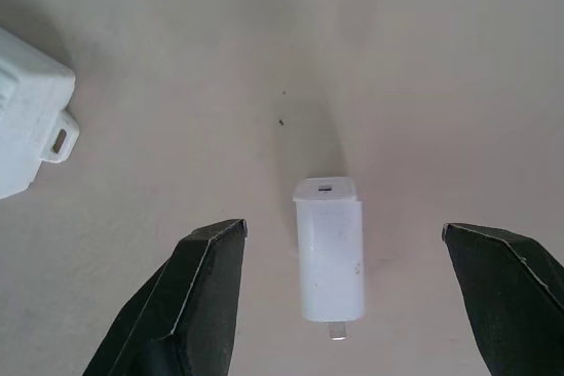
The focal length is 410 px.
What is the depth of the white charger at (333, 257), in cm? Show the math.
Real size ≈ 2.3 cm
Opposite edges: (299, 260), (362, 255)
Size in pixels = √((362 - 299)² + (260 - 255)²) = 63 px
Distance = focal length · real size / size in pixels = 410 · 2.3 / 63 = 15.0 cm
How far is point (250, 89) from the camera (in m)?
0.156
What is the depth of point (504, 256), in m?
0.077
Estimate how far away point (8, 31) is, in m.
0.148
